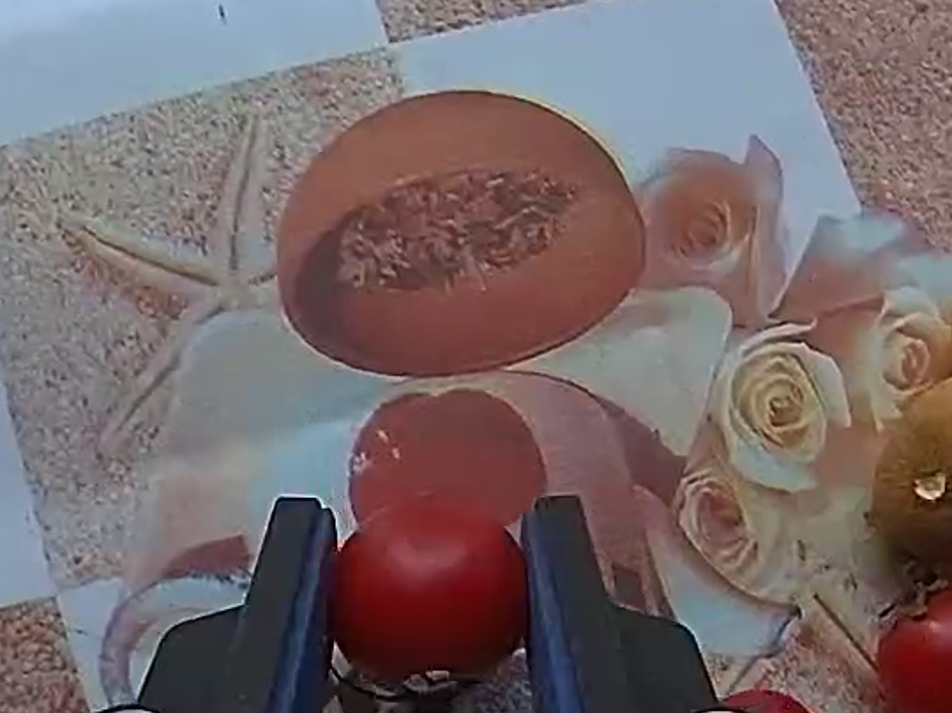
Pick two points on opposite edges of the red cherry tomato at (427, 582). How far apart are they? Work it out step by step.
Actual size ≈ 2.0 cm
Endpoints: (423, 500), (433, 676)
Size in the image = √((433 − 423)² + (676 − 500)²) = 176 px
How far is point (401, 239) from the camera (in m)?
0.153
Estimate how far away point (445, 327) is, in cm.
15.0
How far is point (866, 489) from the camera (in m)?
0.151
